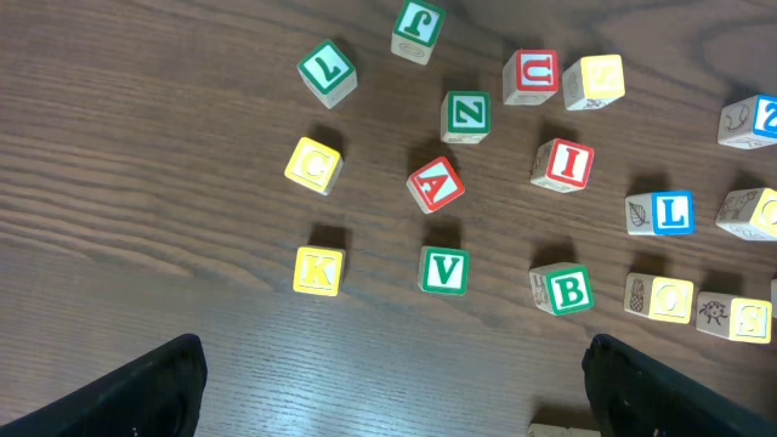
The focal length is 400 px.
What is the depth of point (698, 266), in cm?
30.5
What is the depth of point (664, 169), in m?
0.307
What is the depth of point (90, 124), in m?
0.291
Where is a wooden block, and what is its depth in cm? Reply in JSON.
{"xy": [732, 317], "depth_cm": 27.4}
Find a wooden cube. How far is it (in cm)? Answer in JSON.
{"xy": [565, 157], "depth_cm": 27.4}
